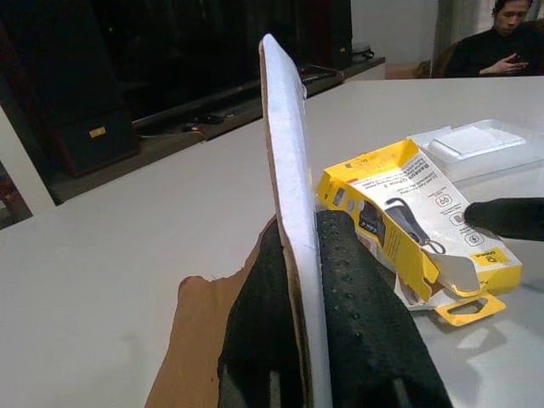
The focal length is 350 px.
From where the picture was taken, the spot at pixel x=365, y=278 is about 6.5 cm away.
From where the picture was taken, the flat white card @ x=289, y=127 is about 6.9 cm away.
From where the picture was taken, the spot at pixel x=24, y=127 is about 101.7 cm away.
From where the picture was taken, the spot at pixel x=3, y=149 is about 84.1 cm away.
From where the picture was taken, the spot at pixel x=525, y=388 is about 19.7 cm away.
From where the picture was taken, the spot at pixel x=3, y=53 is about 86.9 cm away.
